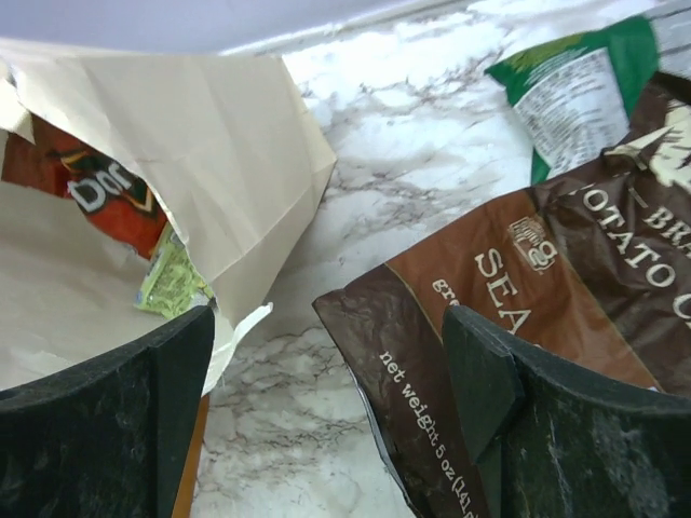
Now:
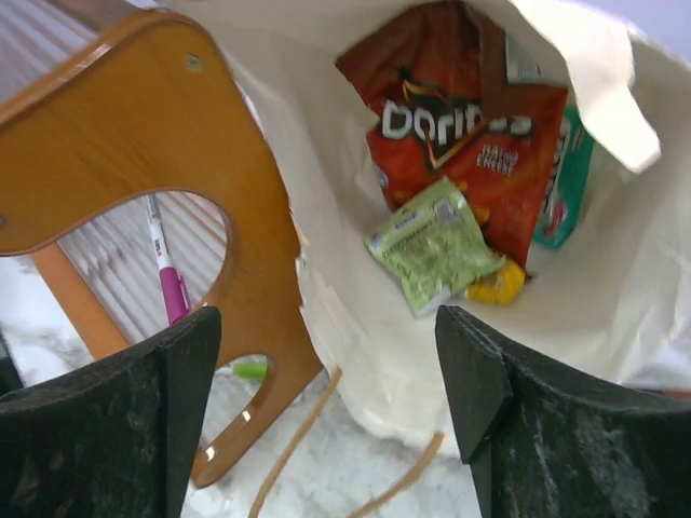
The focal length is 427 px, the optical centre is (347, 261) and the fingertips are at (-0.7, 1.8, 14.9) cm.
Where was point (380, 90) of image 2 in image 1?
[55, 178]
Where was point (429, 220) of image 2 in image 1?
[170, 251]
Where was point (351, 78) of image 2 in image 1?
[26, 183]
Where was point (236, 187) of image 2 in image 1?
out of view
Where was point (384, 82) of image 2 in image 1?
[52, 170]
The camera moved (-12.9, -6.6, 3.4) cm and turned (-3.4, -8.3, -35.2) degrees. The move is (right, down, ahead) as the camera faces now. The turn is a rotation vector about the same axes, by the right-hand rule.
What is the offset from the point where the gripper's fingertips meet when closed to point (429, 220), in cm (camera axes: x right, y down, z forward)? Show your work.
In image 1: (170, 251)
Lens distortion: small
Without the rotation = (170, 251) rotated by (3.4, 8.3, 35.2) degrees = (278, 149)
Disparity in x = 278 − 429 = -151 px
Pixels from centre = 278 − 347 = -69 px
Depth = (focal length × move right − pixels from centre × move ahead) / disparity = (427 × (-12.9) − (-69) × 3.4) / (-151) = (-5508.3 − (-234.6)) / (-151) = -5273.7 / (-151) = 34.9 cm
Right of the camera = (x − centre x) × depth / focal length = (429 − 347) × 34.9 / 427 = 6.7 cm
Down from the camera = (y − centre y) × depth / focal length = (220 − 261) × 34.9 / 427 = -3.4 cm
Offset = (right, down, depth) − fingertips = (6.7, -3.4, 34.9) − (-0.7, 1.8, 14.9) = (7.4, -5.2, 20.0) cm
Between the fingers? no
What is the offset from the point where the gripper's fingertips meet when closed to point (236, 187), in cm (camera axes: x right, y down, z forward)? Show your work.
In image 1: out of view, so can't triangulate
Estimated depth ≈ 19.8 cm
Right of the camera = (x − centre x) × depth / focal length = (236 − 347) × 19.8 / 427 = -5.1 cm
Down from the camera = (y − centre y) × depth / focal length = (187 − 261) × 19.8 / 427 = -3.4 cm
Offset = (right, down, depth) − fingertips = (-5.1, -3.4, 19.8) − (-0.7, 1.8, 14.9) = (-4.4, -5.2, 4.9) cm
Between the fingers? no
